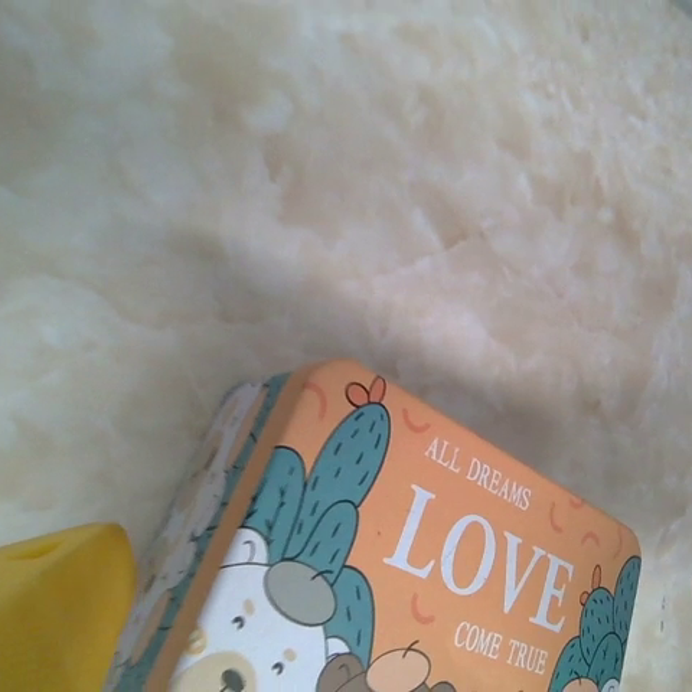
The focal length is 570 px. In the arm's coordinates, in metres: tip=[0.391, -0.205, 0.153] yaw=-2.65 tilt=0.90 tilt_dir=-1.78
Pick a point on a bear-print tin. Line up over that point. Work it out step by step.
Bear-print tin: pixel (395, 558)
Where the gripper would land: (255, 522)
Gap right in the picture: about 0.044 m
Gap up in the picture: about -0.013 m
Picture right, in the arm's axes = (cos(yaw), sin(yaw)) = (cos(-2.65), sin(-2.65)) = (-0.882, -0.472)
Picture up, in the arm's axes = (-sin(yaw), cos(yaw)) = (0.472, -0.882)
Move = gap right * picture right + gap up * picture up = 0.044 * (-0.882, -0.472) + (-0.013) * (0.472, -0.882) = (-0.045, -0.009) m
Target = tip + move = (0.391, -0.205) + (-0.045, -0.009) = (0.346, -0.214) m
Distance to move = sqrt((-0.045)^2 + (-0.009)^2) = 0.046 m
Lined up already (within 0.02 m)? 0.046 >= 0.02, so no
